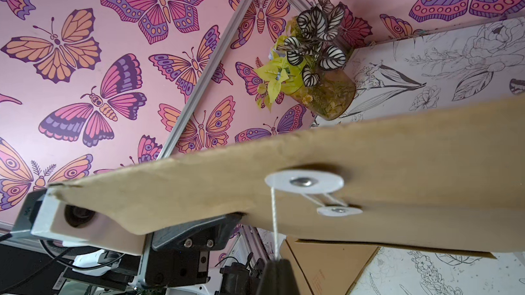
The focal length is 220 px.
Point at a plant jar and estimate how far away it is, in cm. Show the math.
Position in the image: (329, 98)
Edges: (309, 109), (350, 78)
Size in the image = √((350 − 309)² + (109 − 78)²) = 51 px
Real size ≈ 15.0 cm
Distance from the camera = focal length × real size / size in the image = 220 × 15.0 / 51 = 64.7 cm
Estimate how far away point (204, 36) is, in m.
0.687
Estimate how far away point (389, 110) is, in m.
0.535
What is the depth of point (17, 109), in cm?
58.5
